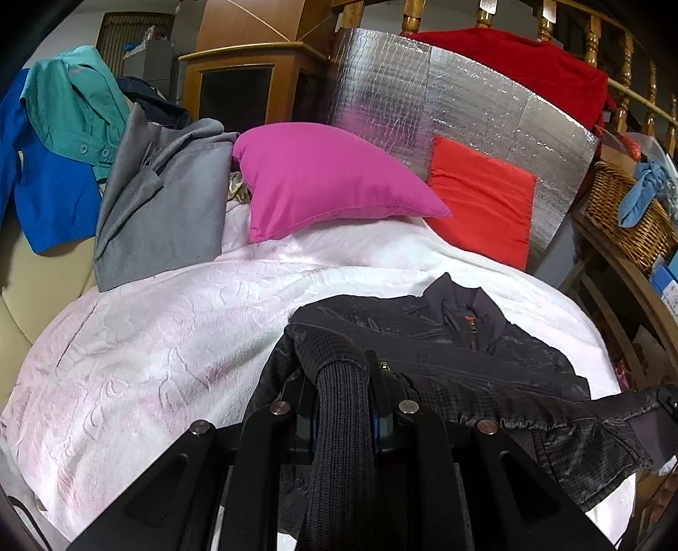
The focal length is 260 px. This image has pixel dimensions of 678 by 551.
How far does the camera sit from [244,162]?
1.355 ft

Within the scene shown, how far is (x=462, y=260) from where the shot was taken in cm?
57.2

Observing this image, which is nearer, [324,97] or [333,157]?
[333,157]

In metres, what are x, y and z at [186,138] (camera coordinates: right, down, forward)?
(-0.319, -0.319, 0.406)

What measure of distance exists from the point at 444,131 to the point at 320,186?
63.4cm

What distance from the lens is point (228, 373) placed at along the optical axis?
269 mm

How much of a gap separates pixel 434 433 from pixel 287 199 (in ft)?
1.163

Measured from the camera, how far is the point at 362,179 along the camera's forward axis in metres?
0.389

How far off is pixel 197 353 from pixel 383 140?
848 mm

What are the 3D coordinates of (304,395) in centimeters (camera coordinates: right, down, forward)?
(-1.2, 3.7, 8.6)

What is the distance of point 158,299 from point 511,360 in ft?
1.830

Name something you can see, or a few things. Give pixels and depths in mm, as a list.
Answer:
- ribbed knit cuff [339, 407]: 76 mm

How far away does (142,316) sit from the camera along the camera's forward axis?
30.2cm

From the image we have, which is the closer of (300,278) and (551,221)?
(300,278)

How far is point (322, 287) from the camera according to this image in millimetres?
419

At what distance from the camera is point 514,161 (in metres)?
0.675

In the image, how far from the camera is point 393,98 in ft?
2.206

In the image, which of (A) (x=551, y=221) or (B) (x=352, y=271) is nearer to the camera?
(B) (x=352, y=271)
